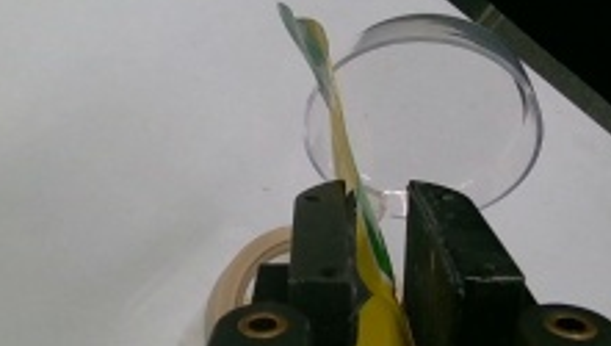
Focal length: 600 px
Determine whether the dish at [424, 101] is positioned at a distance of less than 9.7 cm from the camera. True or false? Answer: False
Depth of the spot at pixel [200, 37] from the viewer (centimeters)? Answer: 37.8 cm, roughly.
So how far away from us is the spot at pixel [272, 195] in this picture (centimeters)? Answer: The camera is 34.2 cm from the spot at pixel [272, 195].
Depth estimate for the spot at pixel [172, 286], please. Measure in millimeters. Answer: It's 297 mm away.
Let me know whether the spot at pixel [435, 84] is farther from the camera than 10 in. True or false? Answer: False
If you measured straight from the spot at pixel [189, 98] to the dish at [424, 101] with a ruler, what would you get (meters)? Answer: It comes to 0.188 m.
